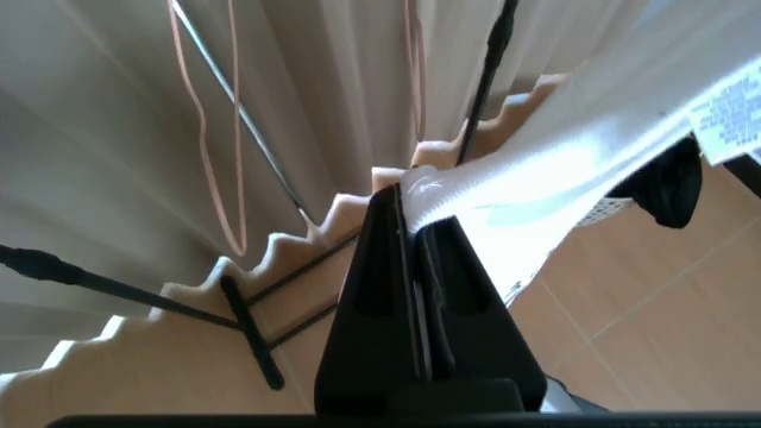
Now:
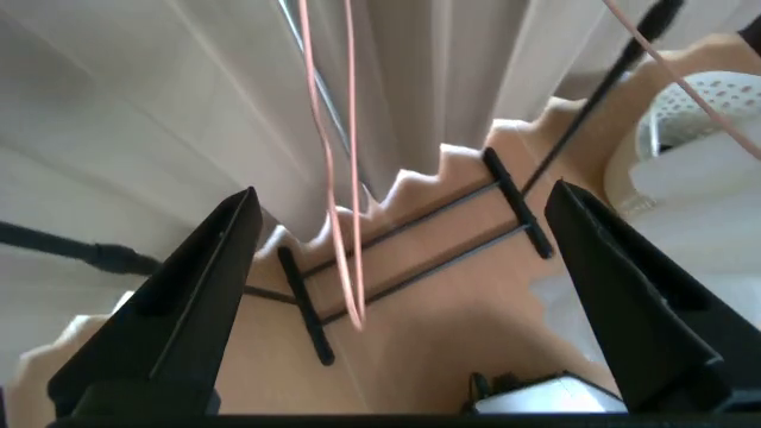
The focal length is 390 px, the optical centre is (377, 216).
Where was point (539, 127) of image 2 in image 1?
[459, 147]
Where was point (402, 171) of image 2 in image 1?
[338, 195]
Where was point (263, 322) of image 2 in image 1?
[209, 354]
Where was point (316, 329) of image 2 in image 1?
[264, 354]
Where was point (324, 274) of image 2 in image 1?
[268, 298]
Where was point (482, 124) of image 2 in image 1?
[404, 142]
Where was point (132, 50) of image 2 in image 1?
[53, 75]
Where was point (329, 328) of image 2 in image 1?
[277, 352]
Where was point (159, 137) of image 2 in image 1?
[86, 160]
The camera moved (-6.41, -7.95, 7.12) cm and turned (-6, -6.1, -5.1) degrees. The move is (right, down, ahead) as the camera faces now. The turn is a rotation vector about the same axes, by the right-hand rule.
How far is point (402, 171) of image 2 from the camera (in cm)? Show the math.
In image 1: (338, 195)
Lens distortion: small
Corrected for the turn = (338, 195) rotated by (6, 6.1, 5.1) degrees = (383, 152)
Disparity in x = 383 - 402 = -19 px
Pixels from centre = 383 - 377 = 6 px
Depth = (focal length * move right - pixels from centre * move ahead) / disparity = (390 * (-6.41) - 6 * 7.12) / (-19) = (-2499.9 - 42.72) / (-19) = -2542.62 / (-19) = 133.8 cm
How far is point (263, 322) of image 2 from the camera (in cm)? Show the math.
In image 1: (209, 354)
Lens distortion: small
Corrected for the turn = (209, 354) rotated by (6, 6.1, 5.1) degrees = (251, 293)
Disparity in y = 293 - 322 = -29 px
Pixels from centre = 293 - 216 = 77 px
Depth = (focal length * move down - pixels from centre * move ahead) / disparity = (390 * (-7.95) - 77 * 7.12) / (-29) = (-3100.5 - 548.24) / (-29) = -3648.74 / (-29) = 125.8 cm
